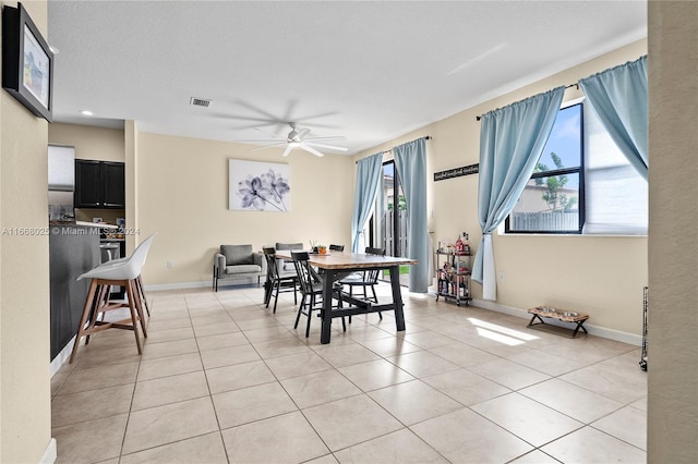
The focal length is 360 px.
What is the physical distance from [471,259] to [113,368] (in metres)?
4.16

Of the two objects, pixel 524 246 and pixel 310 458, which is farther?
pixel 524 246

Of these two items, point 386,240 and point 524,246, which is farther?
point 386,240

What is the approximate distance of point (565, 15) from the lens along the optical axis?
286 centimetres

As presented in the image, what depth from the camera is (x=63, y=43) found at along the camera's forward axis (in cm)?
322

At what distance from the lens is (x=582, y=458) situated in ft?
5.41

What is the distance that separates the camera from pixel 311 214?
768 cm

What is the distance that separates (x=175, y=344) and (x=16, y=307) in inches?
83.5

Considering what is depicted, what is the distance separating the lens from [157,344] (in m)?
3.25

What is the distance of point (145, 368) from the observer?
2697 millimetres

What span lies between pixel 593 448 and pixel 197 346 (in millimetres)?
2937

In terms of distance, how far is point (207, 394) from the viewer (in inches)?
89.4

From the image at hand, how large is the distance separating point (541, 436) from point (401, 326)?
1924mm

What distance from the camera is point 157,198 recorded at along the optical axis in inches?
249

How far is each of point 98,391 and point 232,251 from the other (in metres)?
4.39

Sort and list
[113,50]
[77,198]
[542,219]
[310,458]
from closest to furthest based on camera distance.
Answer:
[310,458], [113,50], [542,219], [77,198]

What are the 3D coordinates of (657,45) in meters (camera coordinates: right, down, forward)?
(0.71, -0.43, 0.82)

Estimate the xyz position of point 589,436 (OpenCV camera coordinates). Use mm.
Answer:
(1222, 1039, 1817)

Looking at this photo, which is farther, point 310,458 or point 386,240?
point 386,240

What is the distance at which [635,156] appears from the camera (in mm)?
3078

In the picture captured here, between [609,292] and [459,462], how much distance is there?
2.71 meters

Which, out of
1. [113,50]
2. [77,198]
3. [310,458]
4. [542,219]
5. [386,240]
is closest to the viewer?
[310,458]

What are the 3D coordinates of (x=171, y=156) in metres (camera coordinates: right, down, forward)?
(-3.20, -1.37, 6.45)
